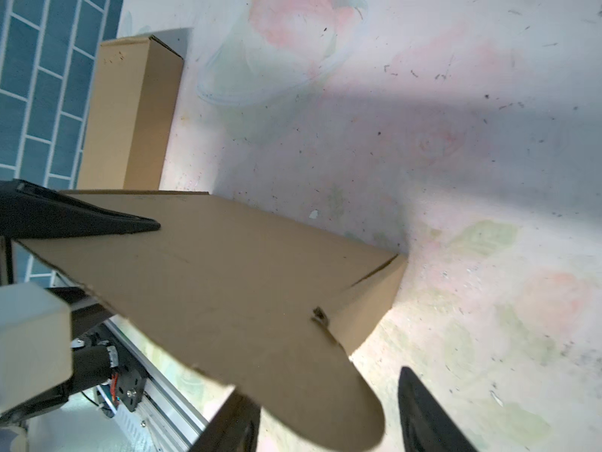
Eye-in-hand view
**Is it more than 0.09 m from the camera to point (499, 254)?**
yes

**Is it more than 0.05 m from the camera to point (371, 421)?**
yes

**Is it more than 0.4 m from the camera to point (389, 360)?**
no

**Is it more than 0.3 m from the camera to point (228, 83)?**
yes

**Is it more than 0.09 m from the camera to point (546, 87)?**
yes

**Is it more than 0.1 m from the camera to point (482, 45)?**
yes

